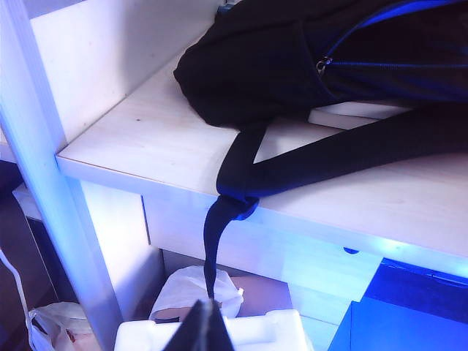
| gripper line to the backpack at (x=273, y=58), vertical (wrist cam) (inches; positive means up) | +0.9 |
| the backpack at (x=273, y=58) left or right of hand | right |
| sensor-to-backpack at (x=273, y=58) distance (inches) | 12.9 |
